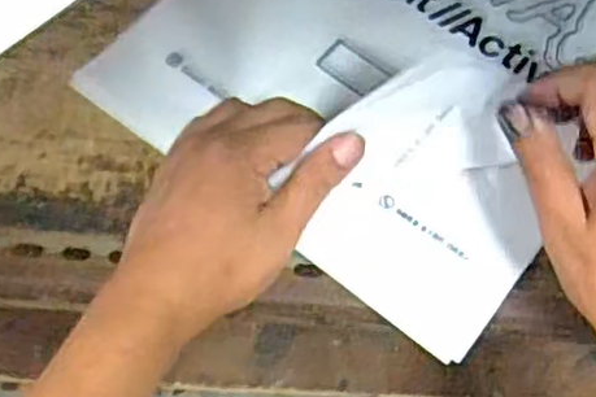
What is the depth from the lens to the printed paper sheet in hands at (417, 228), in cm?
43.8
